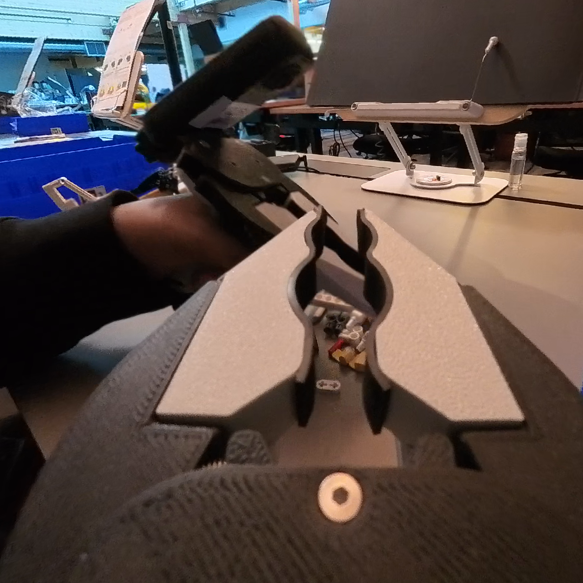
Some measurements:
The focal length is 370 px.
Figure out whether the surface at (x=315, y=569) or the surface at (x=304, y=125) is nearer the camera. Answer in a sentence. Comparing the surface at (x=304, y=125) with the surface at (x=315, y=569), the nearer to the camera is the surface at (x=315, y=569).
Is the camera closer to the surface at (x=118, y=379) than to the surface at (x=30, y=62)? yes
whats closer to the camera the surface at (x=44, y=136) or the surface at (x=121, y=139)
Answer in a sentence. Of the two, the surface at (x=44, y=136) and the surface at (x=121, y=139), the one nearest the camera is the surface at (x=121, y=139).
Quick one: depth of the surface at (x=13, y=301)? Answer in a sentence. Relative to the camera, the surface at (x=13, y=301) sits at a depth of 25.6cm.
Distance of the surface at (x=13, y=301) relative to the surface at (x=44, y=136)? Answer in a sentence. The real-world distance between the surface at (x=44, y=136) and the surface at (x=13, y=301) is approximately 184.8cm.
